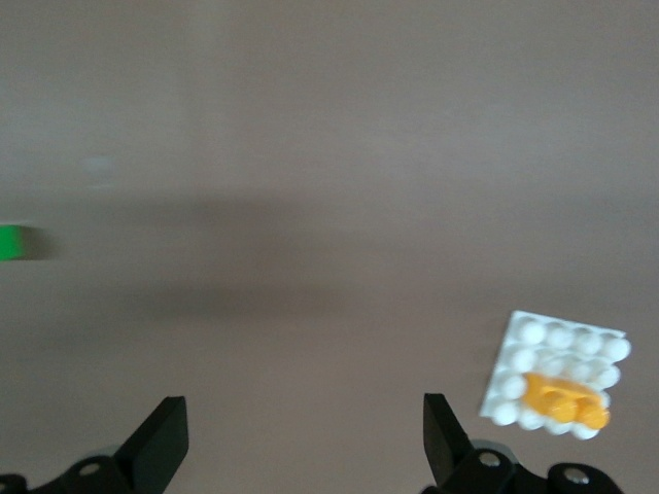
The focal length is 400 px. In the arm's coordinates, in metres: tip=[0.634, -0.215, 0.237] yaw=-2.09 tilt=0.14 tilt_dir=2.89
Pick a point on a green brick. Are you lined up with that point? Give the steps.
Green brick: pixel (10, 234)
Spot straight below the gripper: (313, 260)
Gap right in the picture ≈ -0.290 m
Gap up in the picture ≈ 0.034 m
Picture right, in the arm's axes = (cos(yaw), sin(yaw)) = (cos(-2.09), sin(-2.09)) = (-0.496, -0.868)
Picture up, in the arm's axes = (-sin(yaw), cos(yaw)) = (0.868, -0.496)
Move = gap right × picture right + gap up × picture up = -0.290 × (-0.496, -0.868) + 0.034 × (0.868, -0.496) = (0.173, 0.235) m
Target = tip + move = (0.634, -0.215) + (0.173, 0.235) = (0.807, 0.020) m
Length of the move = √(0.173² + 0.235²) = 0.292 m
Lined up (within 0.02 m)? 0.292 ≥ 0.02, so no
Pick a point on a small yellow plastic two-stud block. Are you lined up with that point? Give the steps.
Small yellow plastic two-stud block: pixel (563, 400)
Spot straight below the gripper: (313, 260)
Gap right in the picture ≈ 0.241 m
Gap up in the picture ≈ -0.134 m
Picture right, in the arm's axes = (cos(yaw), sin(yaw)) = (cos(-2.09), sin(-2.09)) = (-0.496, -0.868)
Picture up, in the arm's axes = (-sin(yaw), cos(yaw)) = (0.868, -0.496)
Move = gap right × picture right + gap up × picture up = 0.241 × (-0.496, -0.868) + (-0.134) × (0.868, -0.496) = (-0.236, -0.143) m
Target = tip + move = (0.634, -0.215) + (-0.236, -0.143) = (0.398, -0.358) m
Length of the move = √((-0.236)² + (-0.143)²) = 0.276 m
Lined up (within 0.02 m)? 0.276 ≥ 0.02, so no
